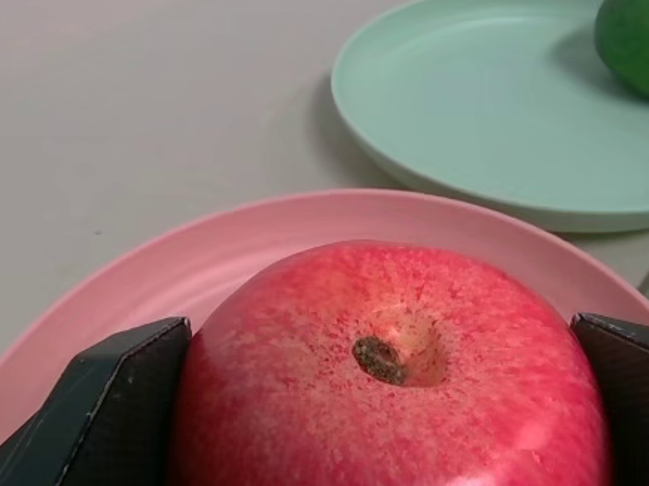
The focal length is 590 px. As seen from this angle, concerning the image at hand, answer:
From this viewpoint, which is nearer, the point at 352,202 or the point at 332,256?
the point at 332,256

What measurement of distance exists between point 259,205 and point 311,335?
124 mm

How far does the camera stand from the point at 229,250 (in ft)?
0.656

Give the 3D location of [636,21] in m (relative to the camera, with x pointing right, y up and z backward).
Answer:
(0.131, 0.093, -0.251)

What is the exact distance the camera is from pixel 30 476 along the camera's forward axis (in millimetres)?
59

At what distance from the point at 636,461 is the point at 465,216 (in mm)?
125

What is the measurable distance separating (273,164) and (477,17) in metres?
0.154

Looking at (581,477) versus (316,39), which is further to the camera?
(316,39)

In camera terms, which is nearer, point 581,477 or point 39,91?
point 581,477

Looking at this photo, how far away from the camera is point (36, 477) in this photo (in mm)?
58

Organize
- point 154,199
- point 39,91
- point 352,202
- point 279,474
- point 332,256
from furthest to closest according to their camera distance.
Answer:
1. point 39,91
2. point 154,199
3. point 352,202
4. point 332,256
5. point 279,474

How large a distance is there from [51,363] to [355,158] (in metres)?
0.151

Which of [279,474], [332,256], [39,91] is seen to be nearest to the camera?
[279,474]

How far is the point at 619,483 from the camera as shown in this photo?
0.083m

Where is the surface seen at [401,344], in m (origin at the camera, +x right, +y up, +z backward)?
(0.011, -0.015, -0.085)

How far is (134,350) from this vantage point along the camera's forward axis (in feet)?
0.261

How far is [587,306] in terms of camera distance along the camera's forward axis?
17.5 centimetres

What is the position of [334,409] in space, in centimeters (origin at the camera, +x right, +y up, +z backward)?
(0.1, -2.1, -7.3)

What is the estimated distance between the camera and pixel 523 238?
0.191 meters

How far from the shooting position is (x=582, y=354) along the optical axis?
93 millimetres

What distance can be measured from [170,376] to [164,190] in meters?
0.184

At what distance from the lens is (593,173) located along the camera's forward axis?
245mm

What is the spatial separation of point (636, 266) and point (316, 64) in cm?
20.4
